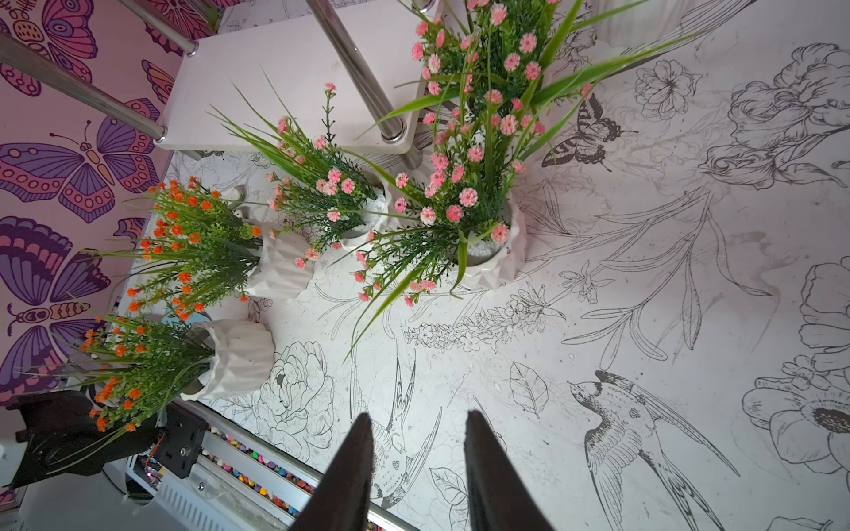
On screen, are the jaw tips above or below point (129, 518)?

In the 2D image, the jaw tips are above point (129, 518).

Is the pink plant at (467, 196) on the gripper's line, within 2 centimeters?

no

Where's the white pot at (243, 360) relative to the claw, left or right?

Left, judging by the image.

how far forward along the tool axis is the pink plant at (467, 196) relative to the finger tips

Estimated 12.1 centimeters.

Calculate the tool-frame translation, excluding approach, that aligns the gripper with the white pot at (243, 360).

It's 21.6 centimeters to the left and 17.9 centimeters down in the gripper's frame.

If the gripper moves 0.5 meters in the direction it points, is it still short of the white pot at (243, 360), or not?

no

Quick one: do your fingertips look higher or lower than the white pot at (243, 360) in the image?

In the image, the fingertips appear lower than the white pot at (243, 360).

